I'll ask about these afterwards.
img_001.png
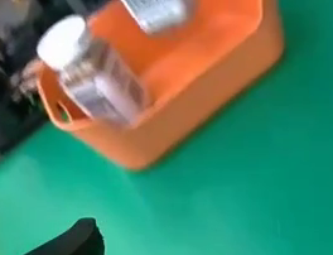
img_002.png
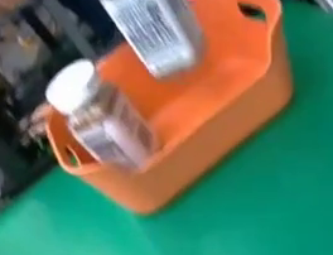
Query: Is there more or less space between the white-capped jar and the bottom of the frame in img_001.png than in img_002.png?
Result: More
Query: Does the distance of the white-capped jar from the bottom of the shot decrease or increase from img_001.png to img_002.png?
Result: Decrease
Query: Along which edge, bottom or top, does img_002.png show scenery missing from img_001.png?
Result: Top
